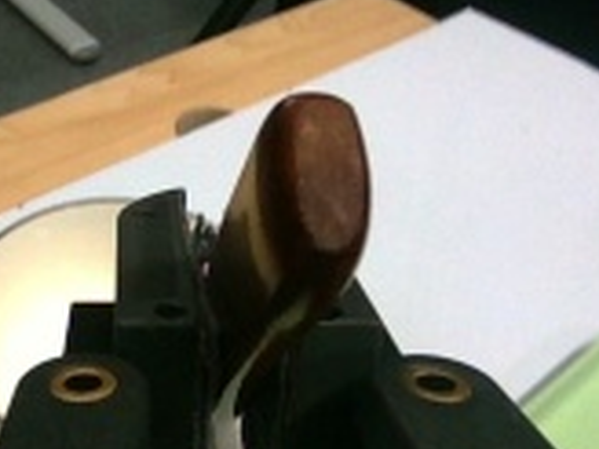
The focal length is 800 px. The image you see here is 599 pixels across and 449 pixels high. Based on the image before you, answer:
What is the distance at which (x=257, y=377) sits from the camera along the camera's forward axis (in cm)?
8.3

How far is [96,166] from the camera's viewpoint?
0.463 meters

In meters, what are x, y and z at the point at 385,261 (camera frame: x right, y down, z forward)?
(0.041, 0.019, 0.419)

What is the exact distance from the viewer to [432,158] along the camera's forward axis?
0.493 meters

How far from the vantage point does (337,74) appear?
544 millimetres

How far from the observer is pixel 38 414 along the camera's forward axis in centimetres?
6.6

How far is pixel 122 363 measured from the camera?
74 millimetres

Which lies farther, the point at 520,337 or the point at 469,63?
the point at 469,63

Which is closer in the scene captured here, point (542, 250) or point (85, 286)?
point (85, 286)

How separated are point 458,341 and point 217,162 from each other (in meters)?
0.161

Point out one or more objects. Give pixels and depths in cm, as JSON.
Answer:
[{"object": "wooden spoon", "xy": [294, 235], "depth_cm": 7.0}]

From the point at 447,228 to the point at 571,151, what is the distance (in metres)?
0.124

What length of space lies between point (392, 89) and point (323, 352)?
1.561 feet

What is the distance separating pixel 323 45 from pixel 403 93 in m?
0.097

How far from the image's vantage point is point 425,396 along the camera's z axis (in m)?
0.075

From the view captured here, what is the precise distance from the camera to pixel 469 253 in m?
0.437

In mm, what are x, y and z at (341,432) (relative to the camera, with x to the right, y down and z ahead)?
(4, 21, 84)
